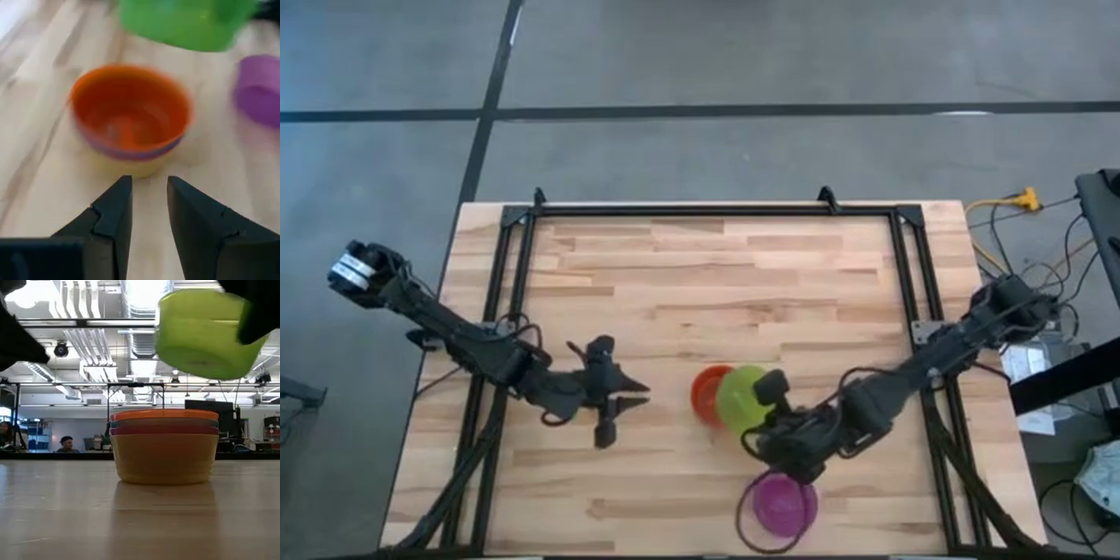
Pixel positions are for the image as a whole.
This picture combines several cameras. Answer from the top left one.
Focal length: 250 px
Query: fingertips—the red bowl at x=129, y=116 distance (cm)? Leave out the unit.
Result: 21.4
